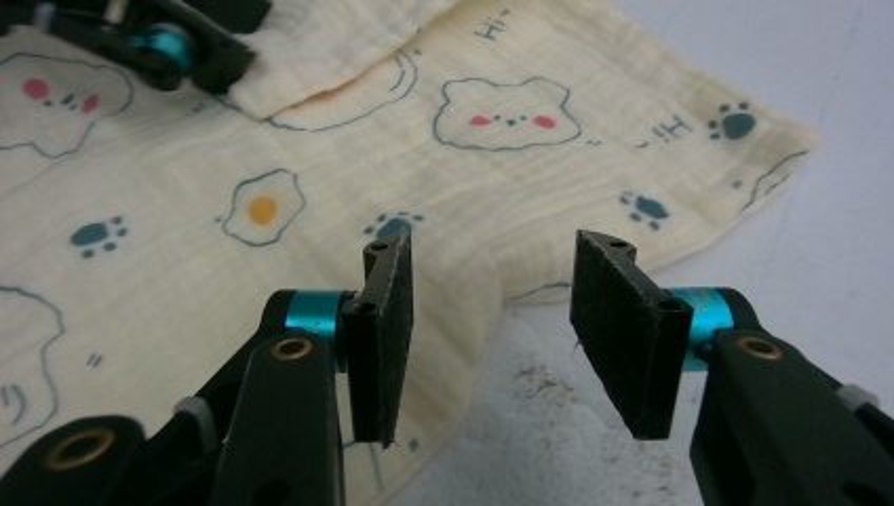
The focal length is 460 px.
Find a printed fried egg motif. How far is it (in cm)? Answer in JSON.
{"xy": [268, 197], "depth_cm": 15.6}
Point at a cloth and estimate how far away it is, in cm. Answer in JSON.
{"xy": [532, 129], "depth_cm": 17.5}
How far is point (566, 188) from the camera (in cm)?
16.0
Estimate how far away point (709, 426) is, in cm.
6.7
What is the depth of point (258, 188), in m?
0.159
